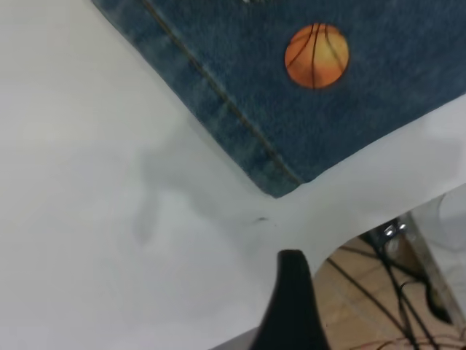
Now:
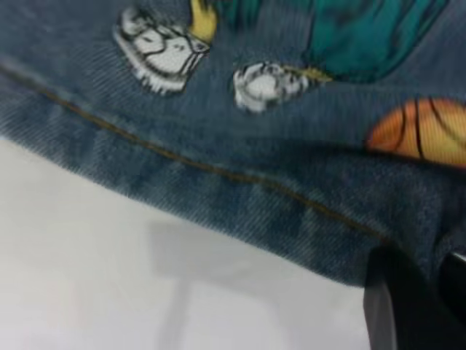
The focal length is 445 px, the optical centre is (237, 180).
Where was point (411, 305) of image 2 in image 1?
on the gripper
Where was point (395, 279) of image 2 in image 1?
on the gripper
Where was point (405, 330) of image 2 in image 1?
on the gripper
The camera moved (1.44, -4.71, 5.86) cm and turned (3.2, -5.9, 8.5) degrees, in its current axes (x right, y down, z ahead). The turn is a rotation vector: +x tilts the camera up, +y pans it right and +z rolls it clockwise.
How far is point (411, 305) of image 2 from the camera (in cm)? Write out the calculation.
In image 1: it moves with the camera, so can't triangulate
Estimated depth ≈ 9.6 cm
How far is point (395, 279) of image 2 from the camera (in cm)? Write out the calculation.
In image 1: it moves with the camera, so can't triangulate
Estimated depth ≈ 10.7 cm
